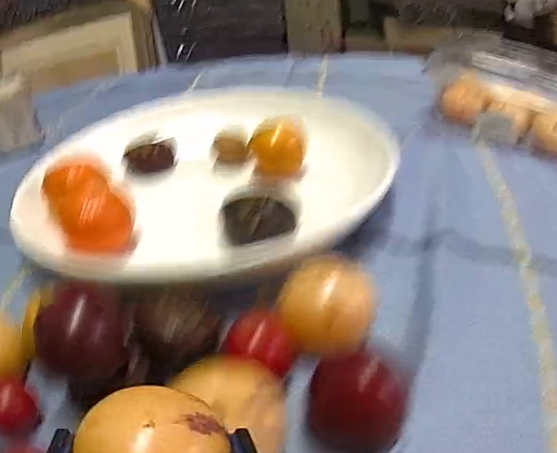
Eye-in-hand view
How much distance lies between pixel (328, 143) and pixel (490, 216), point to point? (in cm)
Estimated: 12.8 cm.

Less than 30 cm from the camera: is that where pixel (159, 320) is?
Yes

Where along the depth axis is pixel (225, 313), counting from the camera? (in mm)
Close to 218 mm.

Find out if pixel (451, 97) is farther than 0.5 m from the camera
No

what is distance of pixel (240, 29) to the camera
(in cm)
Maybe 130.8 cm.

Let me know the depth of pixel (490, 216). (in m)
It's about 0.283 m away.

